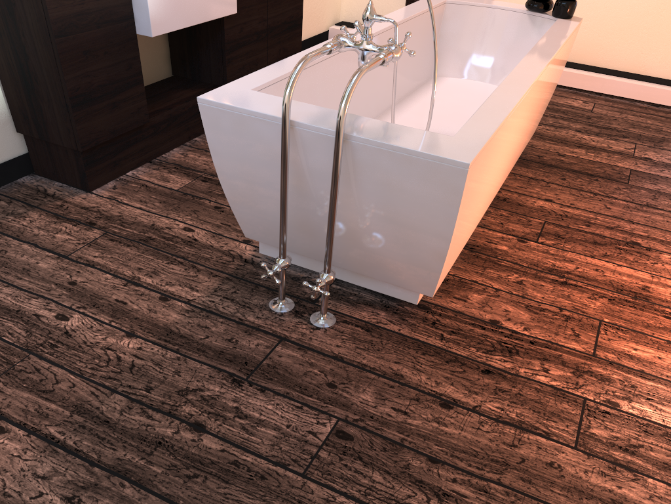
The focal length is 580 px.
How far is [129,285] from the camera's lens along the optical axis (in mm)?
2006

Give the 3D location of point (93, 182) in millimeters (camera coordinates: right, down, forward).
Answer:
(-1046, -402, 2509)

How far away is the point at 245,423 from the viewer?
1573mm

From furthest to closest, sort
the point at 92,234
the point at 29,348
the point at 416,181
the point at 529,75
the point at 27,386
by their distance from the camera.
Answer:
the point at 92,234, the point at 529,75, the point at 29,348, the point at 27,386, the point at 416,181

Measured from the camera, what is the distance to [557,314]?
80.3 inches

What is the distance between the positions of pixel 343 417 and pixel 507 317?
0.74 metres

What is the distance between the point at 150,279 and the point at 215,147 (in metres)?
0.56

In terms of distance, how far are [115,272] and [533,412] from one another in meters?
1.47

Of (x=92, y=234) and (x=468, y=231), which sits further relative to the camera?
(x=92, y=234)

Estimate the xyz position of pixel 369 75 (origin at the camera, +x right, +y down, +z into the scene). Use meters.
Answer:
(0.15, -0.86, 2.50)

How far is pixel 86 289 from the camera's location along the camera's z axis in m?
1.98

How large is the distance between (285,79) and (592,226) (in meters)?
1.52

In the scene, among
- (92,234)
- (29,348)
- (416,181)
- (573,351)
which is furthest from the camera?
(92,234)

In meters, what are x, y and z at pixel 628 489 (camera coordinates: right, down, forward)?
(0.75, 0.55, 1.49)

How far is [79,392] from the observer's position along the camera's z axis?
162cm

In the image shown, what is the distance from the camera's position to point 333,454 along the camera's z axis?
4.97ft

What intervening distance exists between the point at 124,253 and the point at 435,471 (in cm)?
136

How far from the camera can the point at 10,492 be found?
1369 millimetres

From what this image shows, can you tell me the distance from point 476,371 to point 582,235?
3.46ft

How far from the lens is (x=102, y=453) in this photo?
4.82 ft

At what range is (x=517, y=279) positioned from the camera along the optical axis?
219cm

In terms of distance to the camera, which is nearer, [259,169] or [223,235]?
[259,169]

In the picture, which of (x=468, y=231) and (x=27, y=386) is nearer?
(x=27, y=386)
